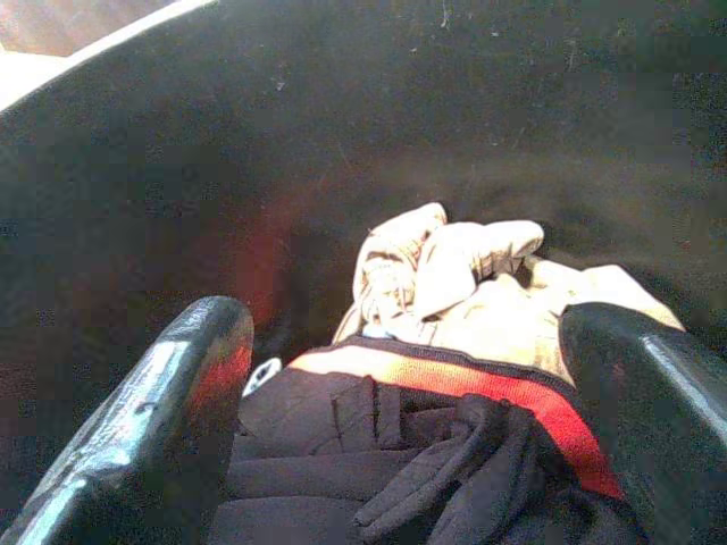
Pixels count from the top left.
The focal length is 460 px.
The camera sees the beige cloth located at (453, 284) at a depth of 24 cm.
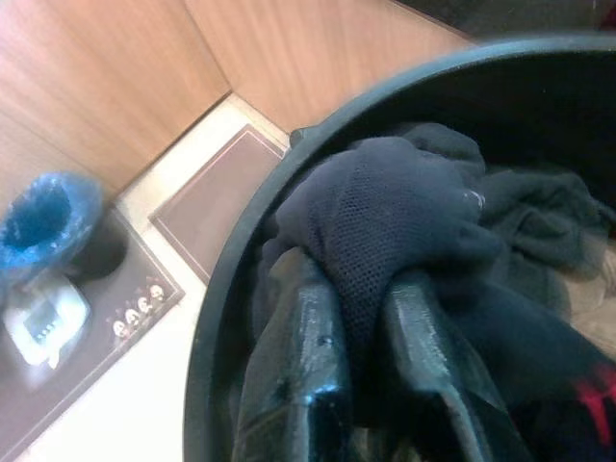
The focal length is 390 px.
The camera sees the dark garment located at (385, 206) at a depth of 8 cm.
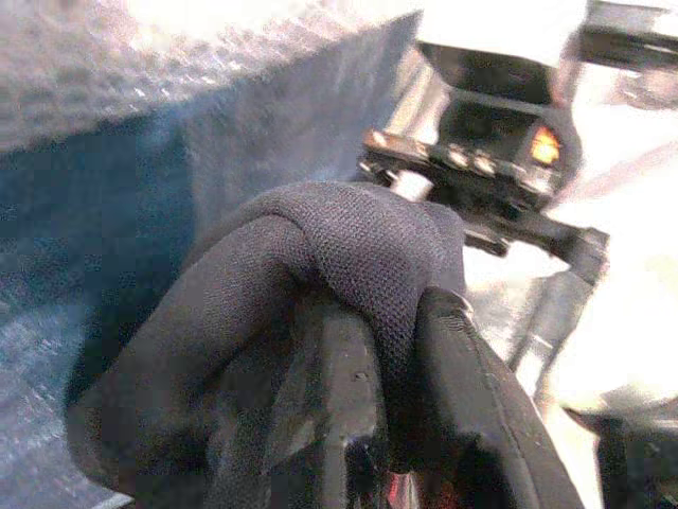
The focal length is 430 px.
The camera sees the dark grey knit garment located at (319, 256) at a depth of 8 cm.
